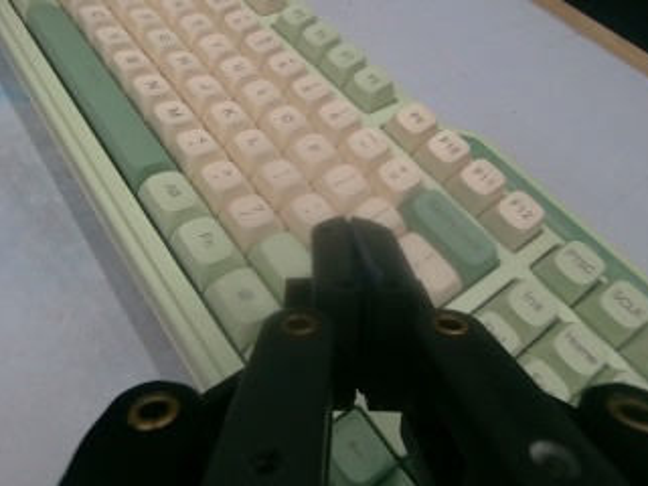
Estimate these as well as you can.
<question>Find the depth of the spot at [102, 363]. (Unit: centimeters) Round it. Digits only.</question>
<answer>14</answer>
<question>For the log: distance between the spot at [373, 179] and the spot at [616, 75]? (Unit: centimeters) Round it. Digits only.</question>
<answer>28</answer>
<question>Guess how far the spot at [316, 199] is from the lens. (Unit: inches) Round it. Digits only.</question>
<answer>6</answer>
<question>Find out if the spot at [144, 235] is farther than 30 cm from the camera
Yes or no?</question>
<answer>No</answer>
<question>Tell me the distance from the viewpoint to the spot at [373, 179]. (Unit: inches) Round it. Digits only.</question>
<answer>7</answer>
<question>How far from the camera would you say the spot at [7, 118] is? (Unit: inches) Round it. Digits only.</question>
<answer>7</answer>
